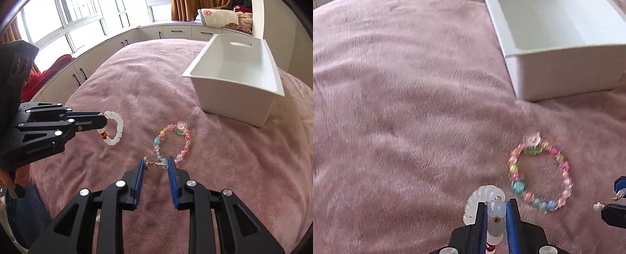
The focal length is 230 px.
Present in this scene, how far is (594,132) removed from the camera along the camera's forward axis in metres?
0.26

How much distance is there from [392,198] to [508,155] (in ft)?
0.41

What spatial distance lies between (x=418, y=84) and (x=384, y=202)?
152 millimetres

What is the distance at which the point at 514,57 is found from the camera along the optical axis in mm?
244

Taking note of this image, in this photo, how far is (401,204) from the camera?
20.1 centimetres

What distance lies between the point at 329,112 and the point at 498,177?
22.5cm

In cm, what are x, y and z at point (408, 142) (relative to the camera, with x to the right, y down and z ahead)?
(-6.6, 1.6, 24.6)

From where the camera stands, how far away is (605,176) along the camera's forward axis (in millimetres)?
223

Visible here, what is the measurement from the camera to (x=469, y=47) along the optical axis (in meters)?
0.35

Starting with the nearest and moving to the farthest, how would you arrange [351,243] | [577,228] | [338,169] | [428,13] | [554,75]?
[351,243] → [577,228] → [338,169] → [554,75] → [428,13]

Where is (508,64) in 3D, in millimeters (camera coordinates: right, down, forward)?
(51, -85, 302)

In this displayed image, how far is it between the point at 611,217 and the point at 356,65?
0.35m

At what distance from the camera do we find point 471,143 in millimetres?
244

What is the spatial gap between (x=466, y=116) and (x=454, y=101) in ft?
0.08

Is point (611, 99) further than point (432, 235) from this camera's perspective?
Yes

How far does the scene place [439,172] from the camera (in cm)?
22.4

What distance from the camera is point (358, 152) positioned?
232mm

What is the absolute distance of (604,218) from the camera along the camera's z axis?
0.13 metres

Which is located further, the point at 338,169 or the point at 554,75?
the point at 554,75

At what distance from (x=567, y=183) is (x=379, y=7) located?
0.47 meters

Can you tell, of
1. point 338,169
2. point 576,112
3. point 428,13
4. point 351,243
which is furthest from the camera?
point 428,13

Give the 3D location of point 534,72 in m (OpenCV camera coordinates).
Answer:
(0.072, -0.062, 0.251)

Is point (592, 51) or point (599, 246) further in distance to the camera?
point (592, 51)
